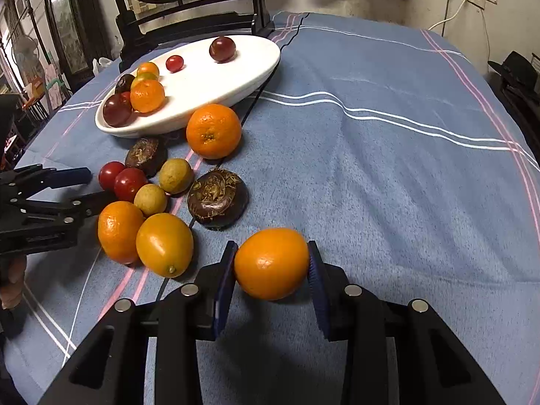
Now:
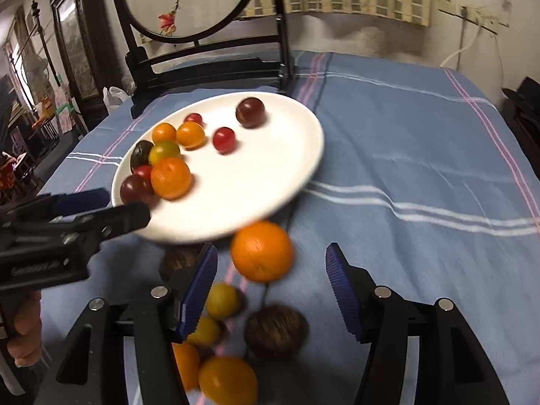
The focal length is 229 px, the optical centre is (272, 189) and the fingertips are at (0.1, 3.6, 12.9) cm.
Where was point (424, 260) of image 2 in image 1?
[375, 147]
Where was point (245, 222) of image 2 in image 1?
[202, 105]
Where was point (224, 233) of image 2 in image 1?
[184, 121]
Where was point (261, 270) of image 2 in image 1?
[211, 138]
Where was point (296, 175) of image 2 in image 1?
[253, 78]
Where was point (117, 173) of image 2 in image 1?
[102, 102]
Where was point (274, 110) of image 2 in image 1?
[244, 47]
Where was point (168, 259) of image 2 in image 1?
[135, 149]
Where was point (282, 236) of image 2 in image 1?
[232, 114]
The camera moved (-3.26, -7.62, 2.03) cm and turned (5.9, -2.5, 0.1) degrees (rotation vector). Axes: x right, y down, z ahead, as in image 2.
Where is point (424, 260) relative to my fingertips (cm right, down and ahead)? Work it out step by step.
In image 1: (375, 147)
Lens distortion: too large to triangulate
Estimated depth ≈ 15.5 cm
Right of the camera ≈ 12.9 cm
Down from the camera ≈ 6.0 cm
Offset = (right, down, depth) − fingertips = (12.9, 6.0, 15.5) − (0.1, 3.6, 12.9) = (12.8, 2.4, 2.6) cm
Is that point where the fingertips would close? no
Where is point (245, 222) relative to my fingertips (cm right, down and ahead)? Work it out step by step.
In image 1: (202, 105)
Lens distortion: too large to triangulate
Estimated depth ≈ 16.4 cm
Right of the camera = (x − centre x) × depth ÷ focal length = (245 − 272) × 16.4 ÷ 229 = -1.9 cm
Down from the camera = (y − centre y) × depth ÷ focal length = (222 − 189) × 16.4 ÷ 229 = 2.4 cm
Offset = (right, down, depth) − fingertips = (-1.9, 2.4, 16.4) − (0.1, 3.6, 12.9) = (-2.0, -1.2, 3.5) cm
Is that point where the fingertips would close? no
